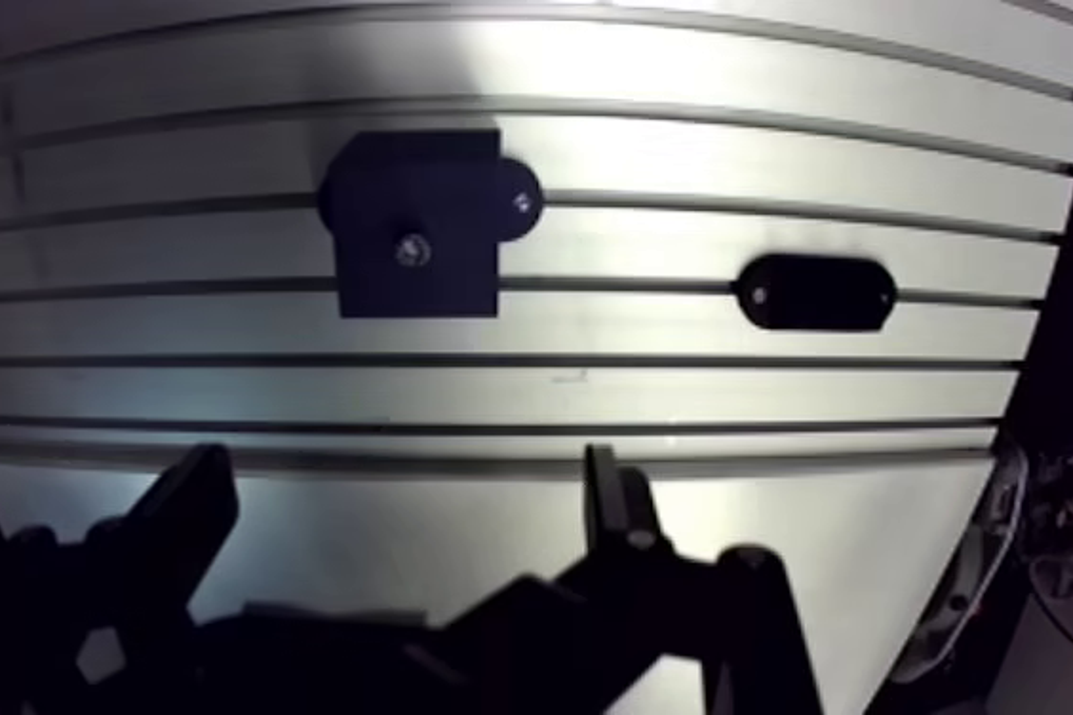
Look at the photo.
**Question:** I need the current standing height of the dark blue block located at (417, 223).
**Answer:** 7.5 cm

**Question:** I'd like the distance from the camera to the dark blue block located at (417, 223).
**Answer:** 31.1 cm

